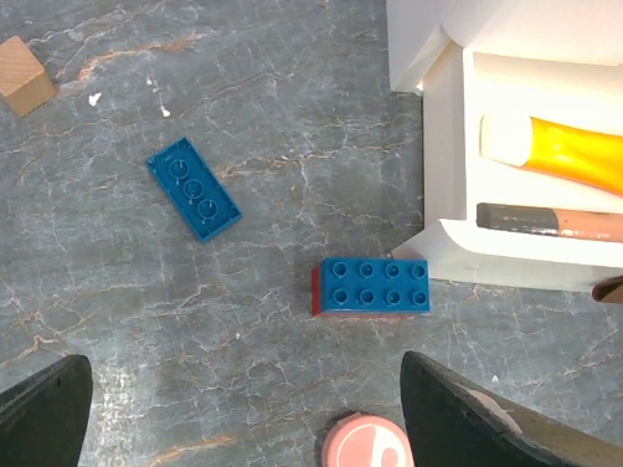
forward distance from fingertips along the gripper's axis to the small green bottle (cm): not in frame
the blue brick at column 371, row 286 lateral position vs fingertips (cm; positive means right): +7.5
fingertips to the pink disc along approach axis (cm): 5.0
